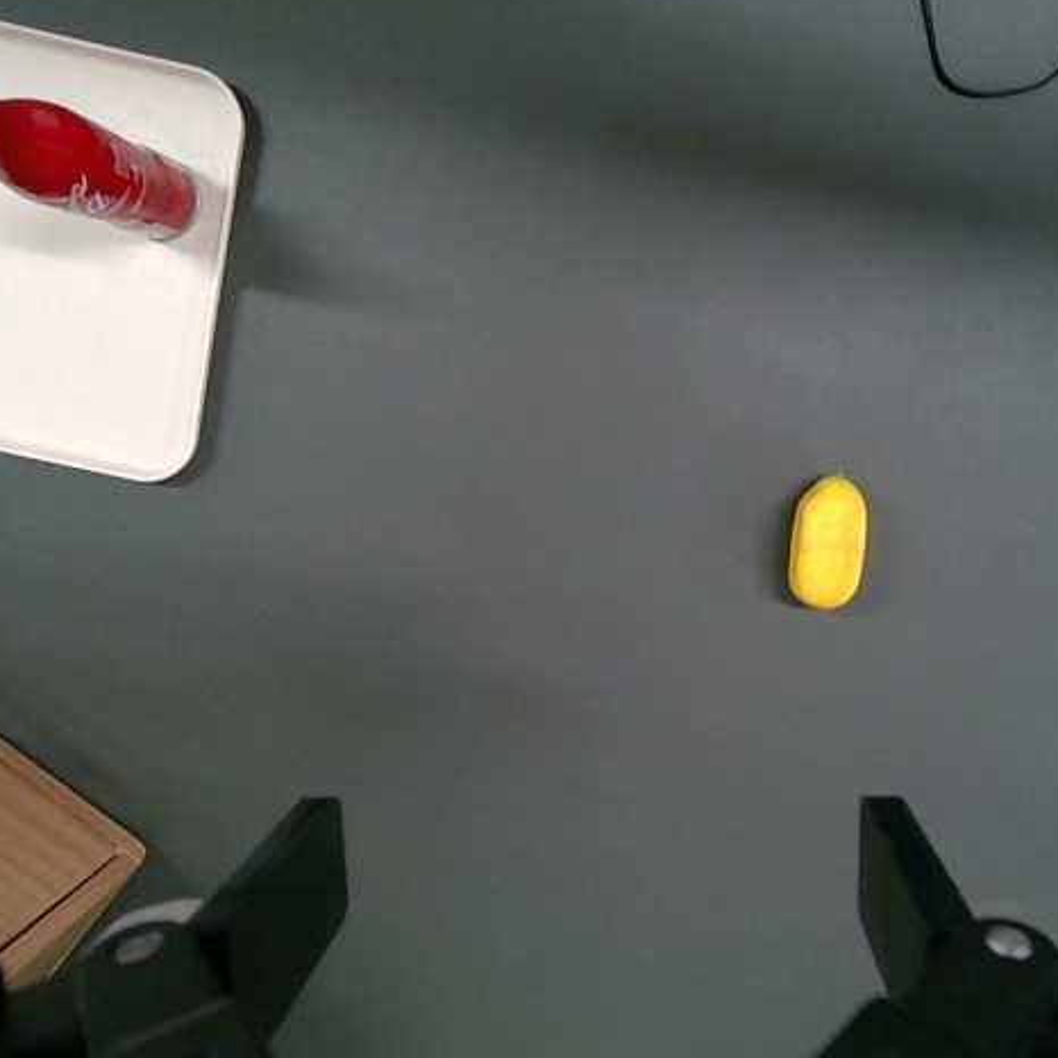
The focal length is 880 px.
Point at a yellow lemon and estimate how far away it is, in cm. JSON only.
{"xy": [827, 543], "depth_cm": 55.6}
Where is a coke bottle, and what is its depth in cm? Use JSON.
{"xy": [62, 157], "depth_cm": 44.6}
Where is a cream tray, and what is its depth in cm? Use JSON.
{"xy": [23, 355], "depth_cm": 57.5}
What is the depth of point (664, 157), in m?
0.568
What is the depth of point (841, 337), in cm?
58.7
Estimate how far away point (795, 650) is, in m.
0.616
